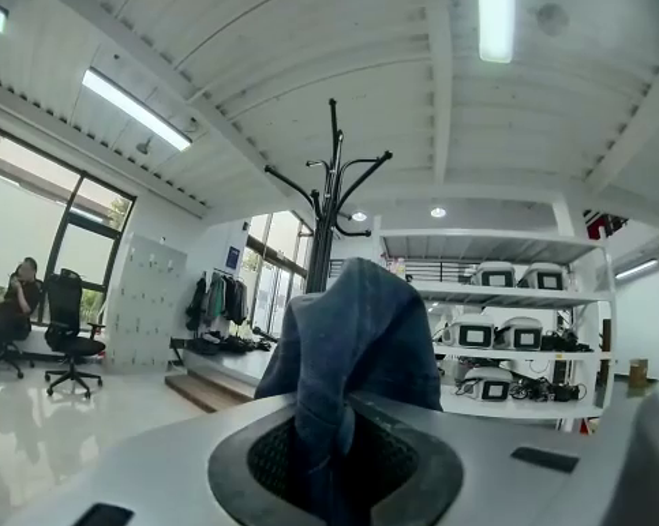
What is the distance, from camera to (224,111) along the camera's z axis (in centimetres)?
165.9

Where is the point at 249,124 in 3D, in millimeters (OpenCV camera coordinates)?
(-785, -1417, 1836)

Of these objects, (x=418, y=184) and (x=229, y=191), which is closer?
(x=418, y=184)

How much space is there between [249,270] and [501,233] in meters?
4.91

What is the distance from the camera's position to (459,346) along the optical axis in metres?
1.19

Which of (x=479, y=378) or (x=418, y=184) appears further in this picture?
(x=418, y=184)

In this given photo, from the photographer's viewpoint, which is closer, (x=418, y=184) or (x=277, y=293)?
(x=418, y=184)

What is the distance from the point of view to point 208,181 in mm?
2797

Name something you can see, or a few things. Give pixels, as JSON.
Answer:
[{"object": "seated person", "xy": [19, 301]}]

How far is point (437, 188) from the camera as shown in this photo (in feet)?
6.80

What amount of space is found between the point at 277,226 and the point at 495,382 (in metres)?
5.99

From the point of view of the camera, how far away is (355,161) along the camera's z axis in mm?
675

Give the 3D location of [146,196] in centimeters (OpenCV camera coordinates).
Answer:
(-285.2, -114.8, 258.0)

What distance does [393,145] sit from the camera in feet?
6.37

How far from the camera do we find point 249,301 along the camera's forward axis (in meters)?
4.87

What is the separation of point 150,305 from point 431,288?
332.5 centimetres

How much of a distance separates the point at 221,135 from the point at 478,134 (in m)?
2.39

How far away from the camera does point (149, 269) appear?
2.27 meters
